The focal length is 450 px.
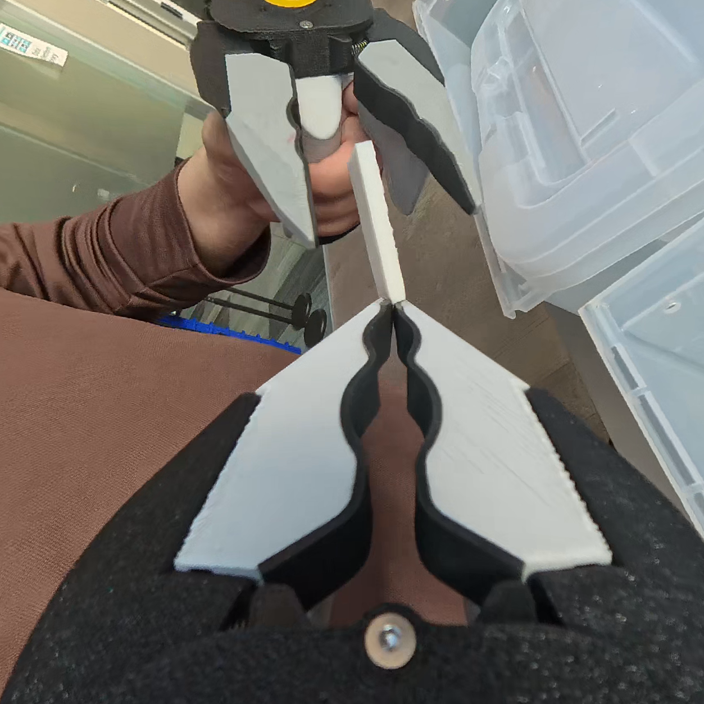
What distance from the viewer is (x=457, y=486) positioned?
0.07 meters

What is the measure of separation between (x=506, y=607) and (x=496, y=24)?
1.743ft

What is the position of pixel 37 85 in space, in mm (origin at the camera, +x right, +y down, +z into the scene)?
(-1497, -1294, 2358)

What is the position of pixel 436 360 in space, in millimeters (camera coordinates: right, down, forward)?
(21, 2, 105)

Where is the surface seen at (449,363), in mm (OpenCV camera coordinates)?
(24, 3, 104)

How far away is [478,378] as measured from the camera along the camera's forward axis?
0.10 metres

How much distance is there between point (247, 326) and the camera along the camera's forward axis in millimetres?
3817

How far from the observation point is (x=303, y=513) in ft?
0.23

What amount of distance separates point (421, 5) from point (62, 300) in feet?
1.51

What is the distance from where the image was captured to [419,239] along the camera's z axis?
6.539 ft

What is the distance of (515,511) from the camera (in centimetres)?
6.9

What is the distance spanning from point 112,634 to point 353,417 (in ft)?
0.17

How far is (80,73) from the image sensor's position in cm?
257.7

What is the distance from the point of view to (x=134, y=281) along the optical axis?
15.63 inches

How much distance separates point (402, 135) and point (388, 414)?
0.21m

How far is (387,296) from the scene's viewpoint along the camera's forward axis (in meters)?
0.14
